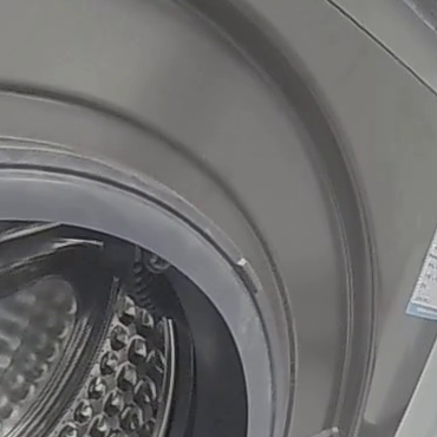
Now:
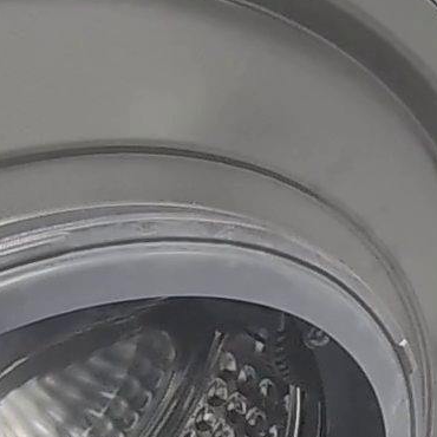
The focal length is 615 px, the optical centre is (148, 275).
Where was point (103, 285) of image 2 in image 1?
out of view
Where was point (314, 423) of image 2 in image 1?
[187, 352]
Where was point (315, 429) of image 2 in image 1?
[189, 358]
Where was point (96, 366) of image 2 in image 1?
[0, 319]
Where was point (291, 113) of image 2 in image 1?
[96, 43]
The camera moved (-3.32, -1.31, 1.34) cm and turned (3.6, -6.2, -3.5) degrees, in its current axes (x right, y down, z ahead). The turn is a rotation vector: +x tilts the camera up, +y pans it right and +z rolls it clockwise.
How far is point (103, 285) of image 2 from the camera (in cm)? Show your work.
Match in image 1: out of view, so can't triangulate
Depth ≈ 15.3 cm
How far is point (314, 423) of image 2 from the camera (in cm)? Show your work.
Match in image 1: (187, 352)
Lens distortion: too large to triangulate
Depth ≈ 31.8 cm
